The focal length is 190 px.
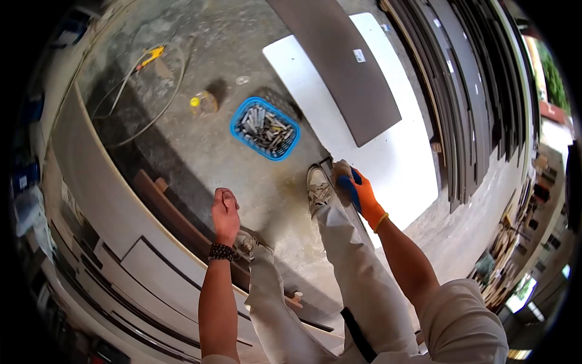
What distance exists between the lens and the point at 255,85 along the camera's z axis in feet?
2.288

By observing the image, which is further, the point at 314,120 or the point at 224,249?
the point at 314,120

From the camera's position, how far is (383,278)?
437 mm

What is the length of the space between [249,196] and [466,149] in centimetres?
125.0

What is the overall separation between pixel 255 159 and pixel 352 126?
1.458 feet

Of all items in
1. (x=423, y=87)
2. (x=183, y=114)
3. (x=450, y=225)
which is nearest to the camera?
(x=183, y=114)

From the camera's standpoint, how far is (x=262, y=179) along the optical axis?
33.20 inches

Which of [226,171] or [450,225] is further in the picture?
[450,225]

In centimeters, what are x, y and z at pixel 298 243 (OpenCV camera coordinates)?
(0.9, 32.0, 101.7)

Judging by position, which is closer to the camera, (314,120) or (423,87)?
(314,120)

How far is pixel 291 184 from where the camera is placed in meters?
0.893

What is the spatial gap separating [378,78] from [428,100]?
444 millimetres

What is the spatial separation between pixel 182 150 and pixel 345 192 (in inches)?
27.88

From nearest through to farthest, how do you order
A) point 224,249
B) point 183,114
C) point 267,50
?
point 224,249 < point 267,50 < point 183,114

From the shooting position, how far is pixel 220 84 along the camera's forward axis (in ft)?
2.201

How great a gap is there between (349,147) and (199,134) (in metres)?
0.656

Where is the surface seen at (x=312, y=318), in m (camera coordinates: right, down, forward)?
(0.132, 1.119, 1.295)

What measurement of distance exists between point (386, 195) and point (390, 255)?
1.892 ft

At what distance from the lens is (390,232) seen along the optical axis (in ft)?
1.330

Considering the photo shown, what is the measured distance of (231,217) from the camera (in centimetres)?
40.8

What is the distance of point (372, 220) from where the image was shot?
460 mm

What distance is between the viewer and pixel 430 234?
133.0 cm

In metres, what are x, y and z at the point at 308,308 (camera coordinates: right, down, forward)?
(0.087, 0.942, 1.222)
